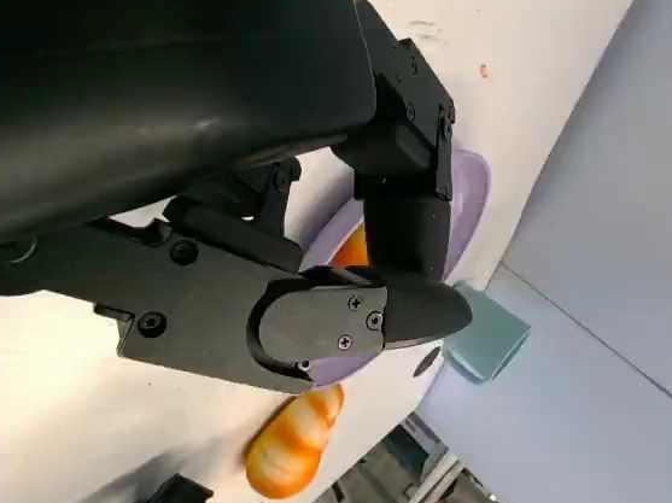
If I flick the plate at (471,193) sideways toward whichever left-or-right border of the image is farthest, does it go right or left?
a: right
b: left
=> b
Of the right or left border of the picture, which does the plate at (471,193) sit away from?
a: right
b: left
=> b
